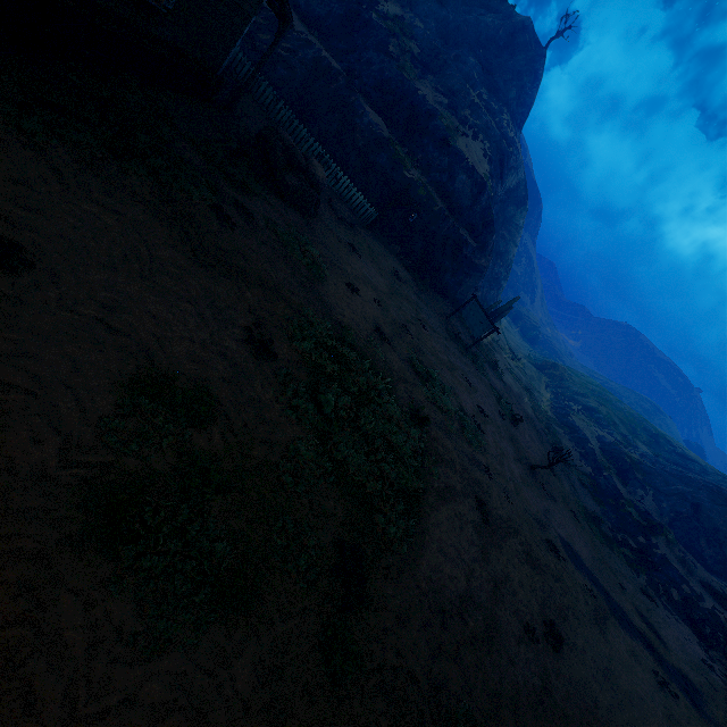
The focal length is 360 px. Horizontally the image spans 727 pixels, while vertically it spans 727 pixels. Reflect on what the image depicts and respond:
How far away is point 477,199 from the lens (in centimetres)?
2612

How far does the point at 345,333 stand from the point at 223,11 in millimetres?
9187

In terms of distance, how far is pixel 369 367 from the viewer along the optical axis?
32.1 feet

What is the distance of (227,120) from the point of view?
1274cm

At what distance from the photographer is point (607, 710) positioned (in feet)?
27.2

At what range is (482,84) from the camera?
34938 millimetres

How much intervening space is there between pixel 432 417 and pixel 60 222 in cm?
944

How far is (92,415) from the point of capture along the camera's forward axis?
3861 millimetres

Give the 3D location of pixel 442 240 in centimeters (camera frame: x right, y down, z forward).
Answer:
(505, -789, 2327)

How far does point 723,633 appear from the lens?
1622cm

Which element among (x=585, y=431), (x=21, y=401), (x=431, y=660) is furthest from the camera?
(x=585, y=431)

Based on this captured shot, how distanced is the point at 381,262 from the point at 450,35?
106 feet

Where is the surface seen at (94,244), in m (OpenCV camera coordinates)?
(-3.83, -1.69, 5.18)

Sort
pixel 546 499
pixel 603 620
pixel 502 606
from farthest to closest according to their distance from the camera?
pixel 546 499
pixel 603 620
pixel 502 606

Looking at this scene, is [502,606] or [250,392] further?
[502,606]

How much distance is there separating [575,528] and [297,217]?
17.1 m

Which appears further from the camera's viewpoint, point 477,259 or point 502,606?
point 477,259

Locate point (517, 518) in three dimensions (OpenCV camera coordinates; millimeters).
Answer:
(4836, 4872, 11422)

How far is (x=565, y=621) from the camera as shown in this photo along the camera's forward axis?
9.42 meters

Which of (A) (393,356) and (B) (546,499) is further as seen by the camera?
(B) (546,499)

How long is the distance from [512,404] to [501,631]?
17.0m

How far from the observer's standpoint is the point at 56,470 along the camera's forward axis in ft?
10.9

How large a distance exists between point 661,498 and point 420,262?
83.8 feet
